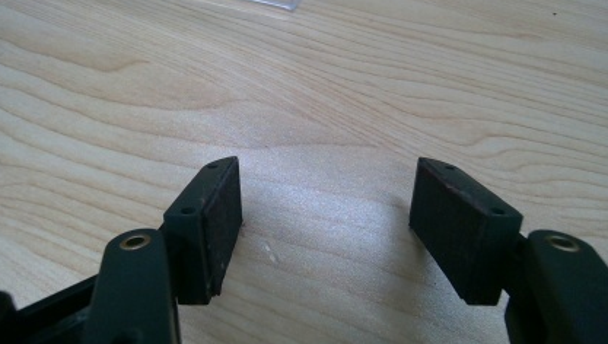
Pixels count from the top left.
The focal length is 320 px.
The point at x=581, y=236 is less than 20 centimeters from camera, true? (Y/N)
Y
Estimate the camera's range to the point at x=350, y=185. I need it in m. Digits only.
0.119
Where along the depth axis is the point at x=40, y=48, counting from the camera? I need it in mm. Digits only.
145
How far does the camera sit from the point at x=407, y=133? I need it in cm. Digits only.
13.1
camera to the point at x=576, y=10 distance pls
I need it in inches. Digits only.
6.7
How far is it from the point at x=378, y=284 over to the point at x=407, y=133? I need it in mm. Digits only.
62
